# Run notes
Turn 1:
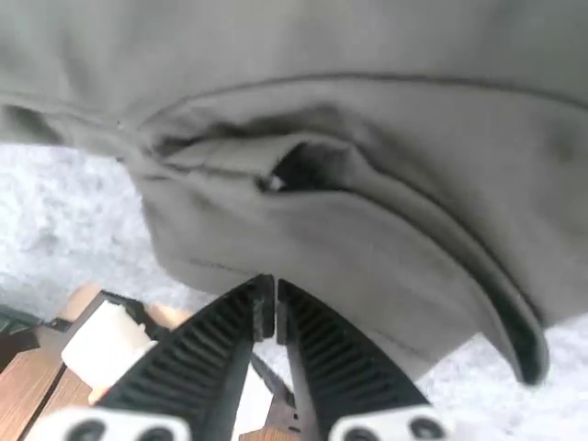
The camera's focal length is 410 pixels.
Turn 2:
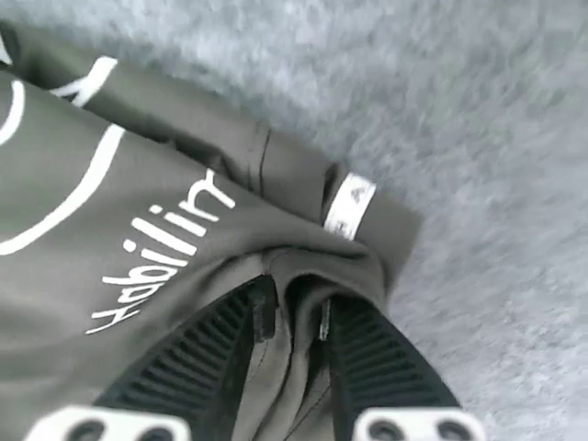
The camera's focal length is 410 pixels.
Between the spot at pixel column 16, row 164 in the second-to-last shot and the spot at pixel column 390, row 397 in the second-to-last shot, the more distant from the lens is the spot at pixel column 16, row 164 in the second-to-last shot.
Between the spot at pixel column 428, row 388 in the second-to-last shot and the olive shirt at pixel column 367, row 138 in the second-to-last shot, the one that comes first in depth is the olive shirt at pixel column 367, row 138 in the second-to-last shot.
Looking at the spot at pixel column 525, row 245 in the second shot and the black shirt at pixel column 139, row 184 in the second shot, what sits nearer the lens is the black shirt at pixel column 139, row 184 in the second shot.
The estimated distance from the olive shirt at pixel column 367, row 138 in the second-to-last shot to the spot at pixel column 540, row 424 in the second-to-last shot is 0.158 meters.
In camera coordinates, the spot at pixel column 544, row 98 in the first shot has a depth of 0.090 meters.
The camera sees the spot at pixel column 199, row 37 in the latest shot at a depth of 0.127 meters.
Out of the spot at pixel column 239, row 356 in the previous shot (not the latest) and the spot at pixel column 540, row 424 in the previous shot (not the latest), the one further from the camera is the spot at pixel column 540, row 424 in the previous shot (not the latest).
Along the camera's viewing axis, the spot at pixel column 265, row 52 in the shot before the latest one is 0.093 meters out.
